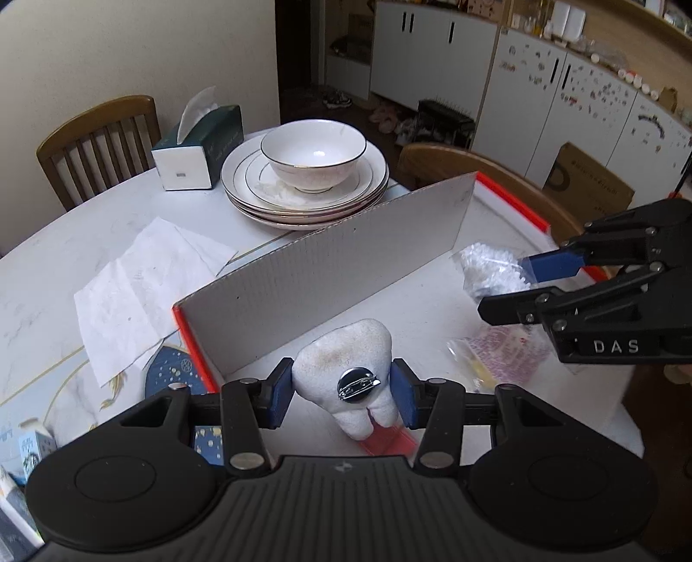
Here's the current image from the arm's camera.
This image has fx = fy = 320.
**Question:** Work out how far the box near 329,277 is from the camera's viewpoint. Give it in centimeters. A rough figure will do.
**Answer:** 23 centimeters

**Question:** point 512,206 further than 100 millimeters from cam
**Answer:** Yes

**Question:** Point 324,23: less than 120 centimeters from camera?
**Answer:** No

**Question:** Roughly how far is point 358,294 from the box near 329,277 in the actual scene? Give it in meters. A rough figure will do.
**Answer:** 0.06 meters

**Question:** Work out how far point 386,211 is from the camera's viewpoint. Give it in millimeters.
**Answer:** 215 millimeters

